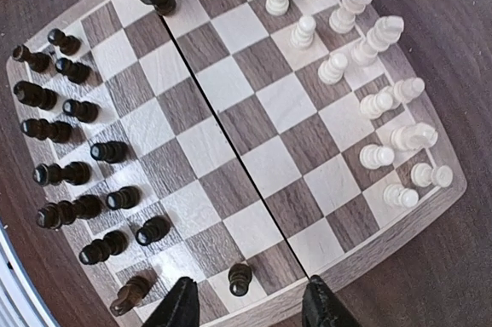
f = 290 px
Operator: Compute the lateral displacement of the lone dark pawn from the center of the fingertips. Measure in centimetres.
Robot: left 0.5 cm
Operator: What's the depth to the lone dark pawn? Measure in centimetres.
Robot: 15.6 cm
